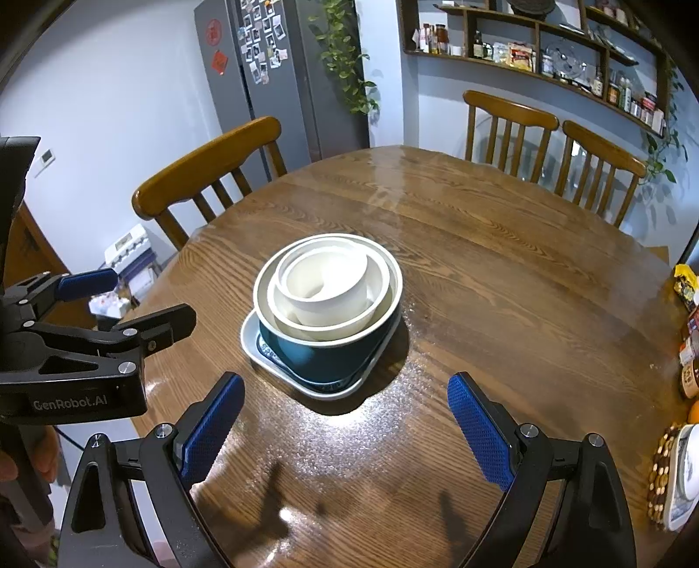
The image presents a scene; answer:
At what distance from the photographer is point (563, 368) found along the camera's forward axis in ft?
0.750

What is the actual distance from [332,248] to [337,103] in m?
1.277

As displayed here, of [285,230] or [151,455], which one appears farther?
[285,230]

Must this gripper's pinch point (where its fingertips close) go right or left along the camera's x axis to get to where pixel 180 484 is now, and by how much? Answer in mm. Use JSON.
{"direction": "left", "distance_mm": 46}

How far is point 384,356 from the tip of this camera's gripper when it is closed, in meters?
0.150

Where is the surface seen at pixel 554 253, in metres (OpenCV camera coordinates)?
(0.341, -0.075, 0.342)

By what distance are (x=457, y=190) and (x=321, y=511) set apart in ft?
1.812

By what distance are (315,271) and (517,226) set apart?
0.363 m

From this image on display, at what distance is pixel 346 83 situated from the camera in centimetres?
105.0

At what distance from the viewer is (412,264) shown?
0.353 metres

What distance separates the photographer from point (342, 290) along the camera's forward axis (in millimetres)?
215

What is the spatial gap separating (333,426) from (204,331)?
209 millimetres

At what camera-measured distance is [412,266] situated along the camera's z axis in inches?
13.81

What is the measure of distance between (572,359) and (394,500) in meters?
0.255

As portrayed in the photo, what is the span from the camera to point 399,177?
1.703 feet

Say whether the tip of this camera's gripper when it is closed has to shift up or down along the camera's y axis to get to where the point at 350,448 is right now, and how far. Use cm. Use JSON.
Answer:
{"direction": "down", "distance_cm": 9.7}

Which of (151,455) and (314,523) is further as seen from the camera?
(314,523)

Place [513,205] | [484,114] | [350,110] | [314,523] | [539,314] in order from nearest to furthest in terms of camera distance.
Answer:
1. [314,523]
2. [539,314]
3. [513,205]
4. [484,114]
5. [350,110]

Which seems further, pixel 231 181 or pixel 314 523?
pixel 231 181

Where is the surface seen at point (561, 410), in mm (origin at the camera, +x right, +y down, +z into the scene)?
(227, 118, 200)

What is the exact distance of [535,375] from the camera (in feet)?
0.761

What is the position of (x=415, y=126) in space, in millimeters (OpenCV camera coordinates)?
(395, -989, 1283)

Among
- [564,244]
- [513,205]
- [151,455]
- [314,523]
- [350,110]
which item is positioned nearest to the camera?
[151,455]

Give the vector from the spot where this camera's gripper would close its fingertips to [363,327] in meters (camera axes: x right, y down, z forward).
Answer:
(0.013, -0.014, 0.090)

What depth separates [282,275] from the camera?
248 millimetres

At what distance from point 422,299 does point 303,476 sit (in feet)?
0.770

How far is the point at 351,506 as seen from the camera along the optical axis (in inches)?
7.12
